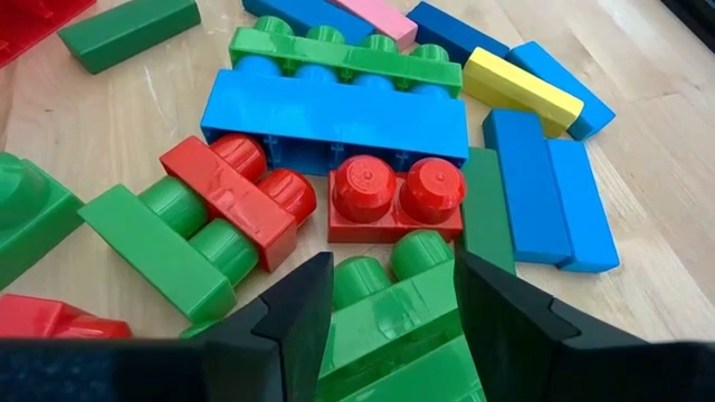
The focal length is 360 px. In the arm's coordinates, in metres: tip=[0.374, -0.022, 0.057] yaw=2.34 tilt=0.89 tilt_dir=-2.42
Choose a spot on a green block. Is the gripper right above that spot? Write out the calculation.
Green block: pixel (385, 302)
Spot straight below the gripper: (383, 297)
Offset right in the picture ≈ 0.001 m
Offset up in the picture ≈ -0.002 m
Picture right, in the arm's axes = (cos(yaw), sin(yaw)) = (cos(2.34), sin(2.34)) = (-0.696, 0.718)
Picture up, in the arm's axes = (-sin(yaw), cos(yaw)) = (-0.718, -0.696)
Move = offset right × picture right + offset up × picture up = 0.001 × (-0.696, 0.718) + (-0.002) × (-0.718, -0.696) = (0.001, 0.002) m
Goal = tip + move = (0.374, -0.022) + (0.001, 0.002) = (0.375, -0.020) m
Length of the move = √(0.001² + 0.002²) = 0.002 m
Lined up (within 0.02 m)? 0.002 < 0.02, so yes
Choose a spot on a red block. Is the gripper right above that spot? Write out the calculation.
Red block: pixel (45, 318)
Spot straight below the gripper: (383, 297)
Offset right in the picture ≈ -0.116 m
Offset up in the picture ≈ -0.012 m
Picture right, in the arm's axes = (cos(yaw), sin(yaw)) = (cos(2.34), sin(2.34)) = (-0.696, 0.718)
Picture up, in the arm's axes = (-sin(yaw), cos(yaw)) = (-0.718, -0.696)
Move = offset right × picture right + offset up × picture up = -0.116 × (-0.696, 0.718) + (-0.012) × (-0.718, -0.696) = (0.089, -0.075) m
Goal = tip + move = (0.374, -0.022) + (0.089, -0.075) = (0.463, -0.097) m
Length of the move = √(0.089² + (-0.075)²) = 0.116 m
Lined up (within 0.02 m)? 0.116 ≥ 0.02, so no
